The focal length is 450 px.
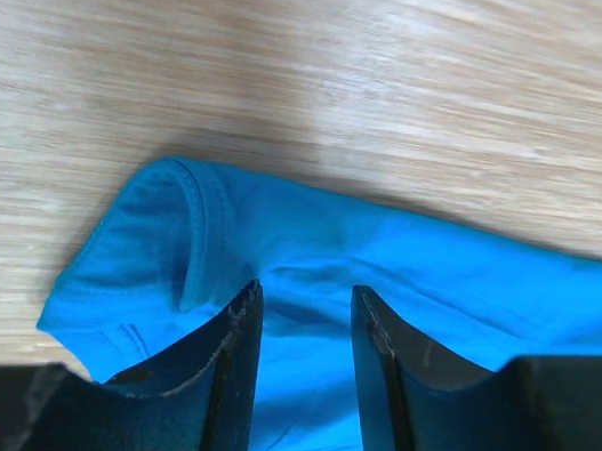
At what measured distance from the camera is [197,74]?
0.112 metres

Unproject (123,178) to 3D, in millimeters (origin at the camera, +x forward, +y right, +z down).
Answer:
(129, -50, -13)

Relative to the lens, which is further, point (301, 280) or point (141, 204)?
point (301, 280)

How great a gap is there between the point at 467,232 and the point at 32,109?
14.2cm

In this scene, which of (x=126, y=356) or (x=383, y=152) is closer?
(x=383, y=152)

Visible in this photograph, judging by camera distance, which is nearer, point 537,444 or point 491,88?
point 537,444

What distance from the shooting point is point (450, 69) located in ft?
0.402

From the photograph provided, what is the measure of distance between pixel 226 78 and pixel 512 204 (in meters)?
0.114

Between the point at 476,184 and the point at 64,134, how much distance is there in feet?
0.418

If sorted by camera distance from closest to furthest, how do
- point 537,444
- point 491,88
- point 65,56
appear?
point 537,444 → point 65,56 → point 491,88

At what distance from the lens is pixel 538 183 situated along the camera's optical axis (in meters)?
0.159

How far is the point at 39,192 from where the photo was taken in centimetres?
12.7

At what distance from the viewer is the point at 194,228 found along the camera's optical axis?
0.134 m

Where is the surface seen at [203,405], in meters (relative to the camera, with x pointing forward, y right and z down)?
(0.066, -0.014, 0.027)

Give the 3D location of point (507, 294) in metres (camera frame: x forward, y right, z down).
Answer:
(0.191, 0.090, 0.030)

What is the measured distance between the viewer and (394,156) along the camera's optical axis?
0.459 ft

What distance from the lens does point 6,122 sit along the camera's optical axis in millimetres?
112

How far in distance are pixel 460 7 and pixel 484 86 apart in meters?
0.025

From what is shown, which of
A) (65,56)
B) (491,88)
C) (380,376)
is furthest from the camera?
(491,88)

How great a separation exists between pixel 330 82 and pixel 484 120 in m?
0.052

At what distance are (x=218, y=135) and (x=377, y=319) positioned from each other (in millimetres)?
65

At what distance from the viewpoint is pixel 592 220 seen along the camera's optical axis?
0.180m

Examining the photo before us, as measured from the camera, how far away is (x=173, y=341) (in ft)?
0.573
